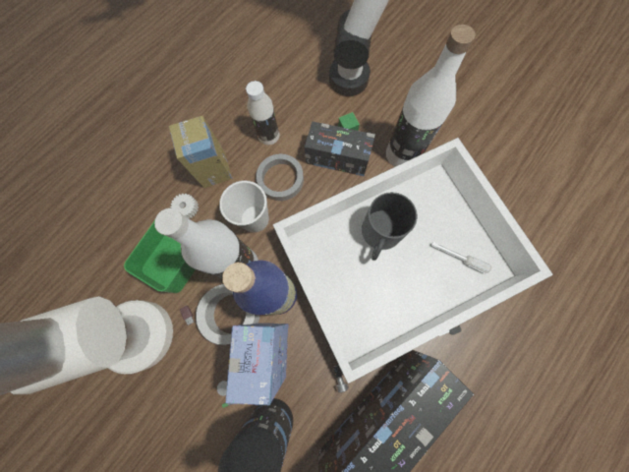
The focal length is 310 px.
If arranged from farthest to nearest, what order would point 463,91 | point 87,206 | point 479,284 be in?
1. point 463,91
2. point 87,206
3. point 479,284

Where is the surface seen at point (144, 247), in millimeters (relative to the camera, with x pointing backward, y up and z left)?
(-606, -22, 334)

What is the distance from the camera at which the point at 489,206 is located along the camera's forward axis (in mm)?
585

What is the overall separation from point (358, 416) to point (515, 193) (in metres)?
0.547

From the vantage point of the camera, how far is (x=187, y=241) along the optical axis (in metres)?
0.371

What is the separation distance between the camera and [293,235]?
639 mm

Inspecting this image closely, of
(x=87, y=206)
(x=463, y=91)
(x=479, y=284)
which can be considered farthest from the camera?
(x=463, y=91)

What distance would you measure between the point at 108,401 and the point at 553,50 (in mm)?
1233

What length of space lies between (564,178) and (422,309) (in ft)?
1.397

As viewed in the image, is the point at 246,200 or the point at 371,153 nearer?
the point at 246,200

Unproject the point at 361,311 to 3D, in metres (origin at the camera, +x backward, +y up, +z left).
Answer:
(-0.597, -0.146, -0.091)

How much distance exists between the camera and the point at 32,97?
2.447 ft

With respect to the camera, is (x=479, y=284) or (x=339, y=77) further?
(x=339, y=77)

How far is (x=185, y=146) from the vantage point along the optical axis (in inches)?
21.68

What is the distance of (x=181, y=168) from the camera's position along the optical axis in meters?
0.688

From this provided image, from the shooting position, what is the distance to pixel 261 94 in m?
0.562

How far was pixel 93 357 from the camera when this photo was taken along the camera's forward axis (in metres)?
0.395

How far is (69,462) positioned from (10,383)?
1.200ft

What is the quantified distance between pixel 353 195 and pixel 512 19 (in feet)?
2.141

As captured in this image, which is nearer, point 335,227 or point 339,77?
point 335,227

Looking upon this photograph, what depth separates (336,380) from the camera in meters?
0.571

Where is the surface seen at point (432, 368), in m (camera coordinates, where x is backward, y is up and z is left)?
(-0.431, -0.186, -0.166)

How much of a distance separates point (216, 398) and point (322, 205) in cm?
41.0
